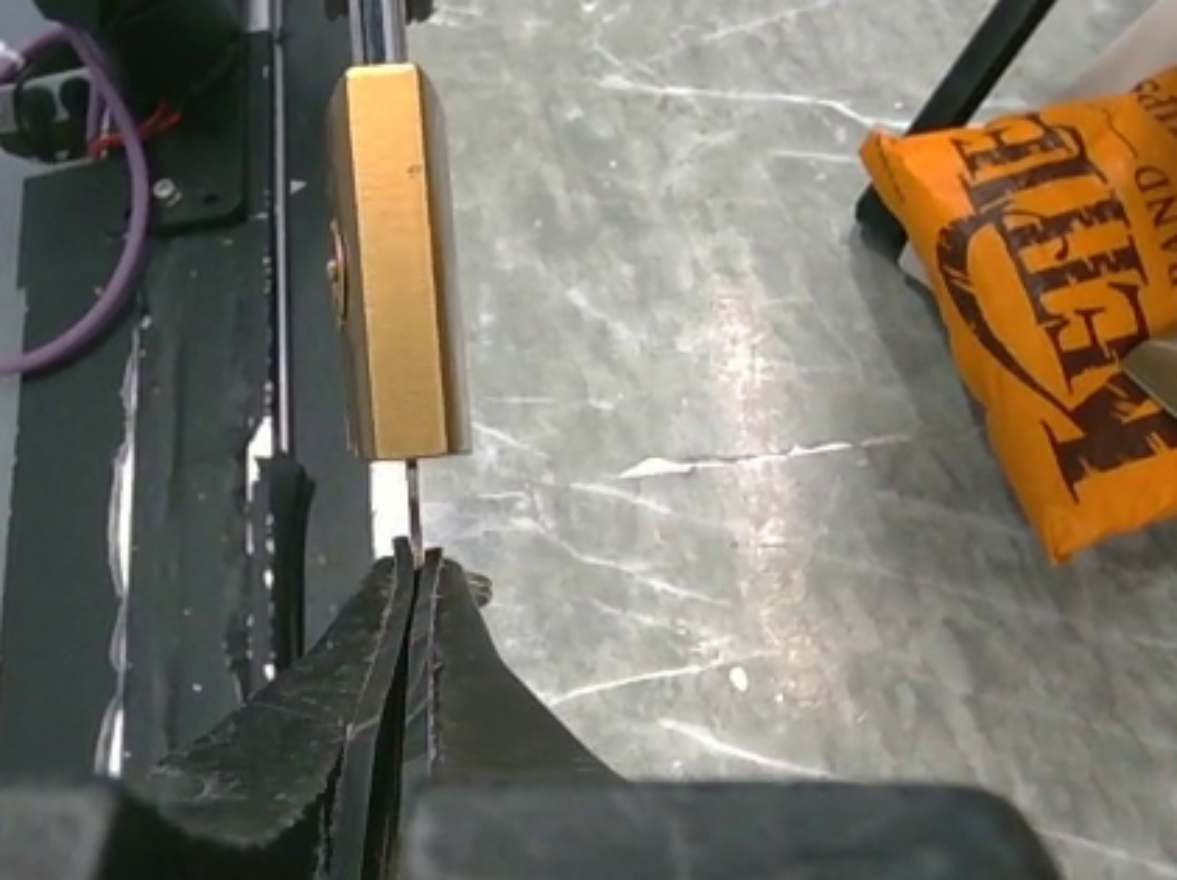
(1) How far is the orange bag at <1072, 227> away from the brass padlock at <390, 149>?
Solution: 33.0 cm
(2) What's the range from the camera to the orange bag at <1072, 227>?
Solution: 37.0 cm
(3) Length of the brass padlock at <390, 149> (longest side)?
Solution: 4.5 cm
